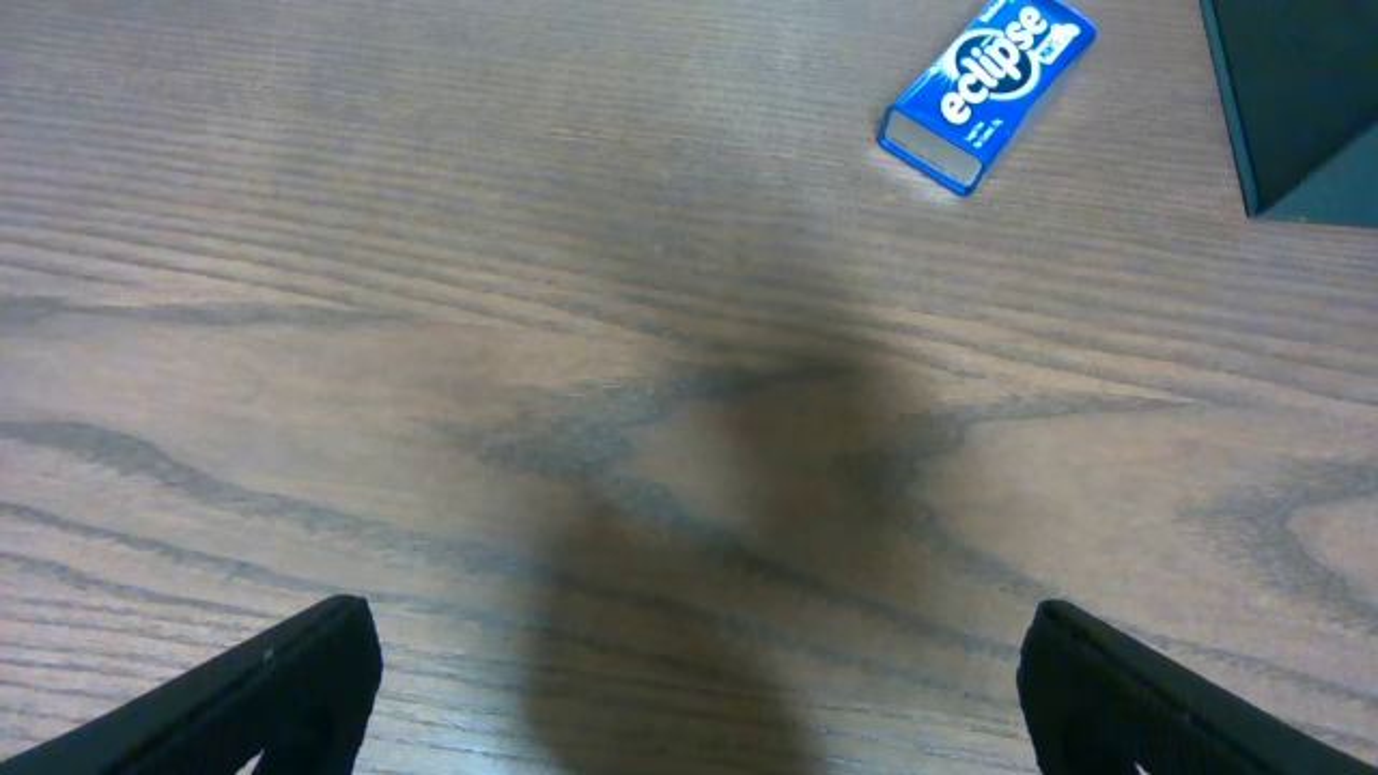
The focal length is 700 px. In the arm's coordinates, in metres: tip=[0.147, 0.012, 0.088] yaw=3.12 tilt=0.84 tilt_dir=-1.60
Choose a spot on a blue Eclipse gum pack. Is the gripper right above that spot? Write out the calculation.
Blue Eclipse gum pack: at (950, 125)
Where the gripper would land: (689, 652)
Error right in the picture ≈ 0.084 m
Error up in the picture ≈ 0.160 m
Picture right, in the arm's axes = (cos(yaw), sin(yaw)) = (cos(3.12), sin(3.12)) = (-1.000, 0.022)
Picture up, in the arm's axes = (-sin(yaw), cos(yaw)) = (-0.022, -1.000)
Move = error right × picture right + error up × picture up = 0.084 × (-1.000, 0.022) + 0.160 × (-0.022, -1.000) = (-0.088, -0.158) m
Goal = tip + move = (0.147, 0.012) + (-0.088, -0.158) = (0.059, -0.146) m
Distance to move = √((-0.088)² + (-0.158)²) = 0.181 m
Lined up (within 0.02 m)? 0.181 ≥ 0.02, so no
